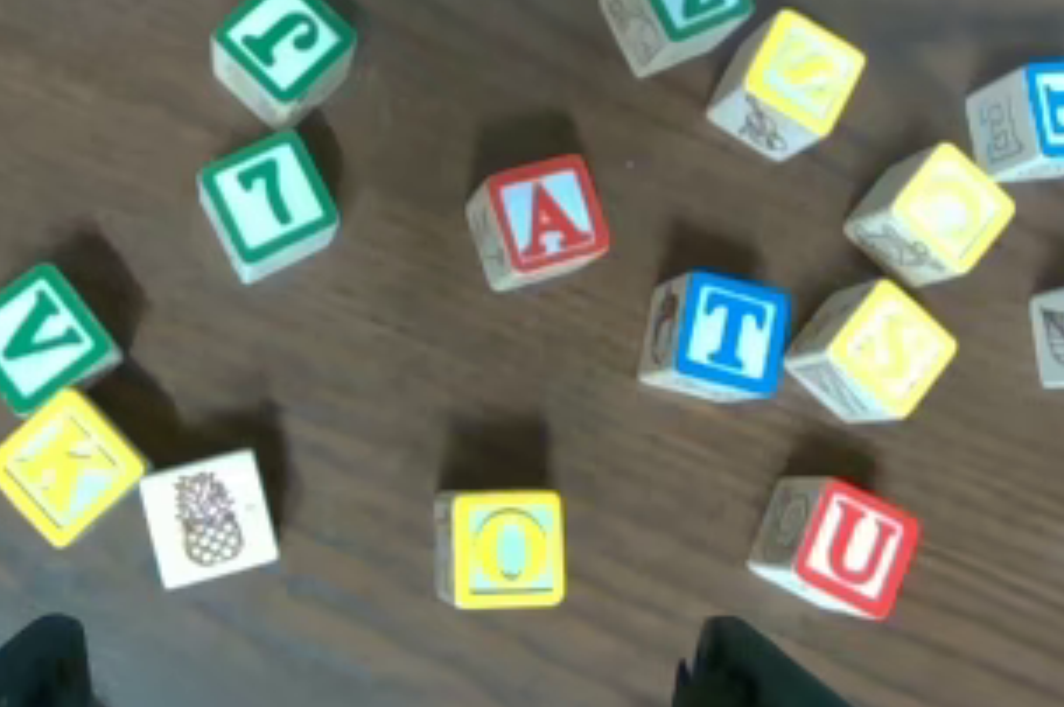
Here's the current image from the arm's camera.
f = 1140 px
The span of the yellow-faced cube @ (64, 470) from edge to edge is 0.03 m.
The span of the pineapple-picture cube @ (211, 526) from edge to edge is 0.03 m.
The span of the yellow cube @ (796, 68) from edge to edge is 0.03 m.
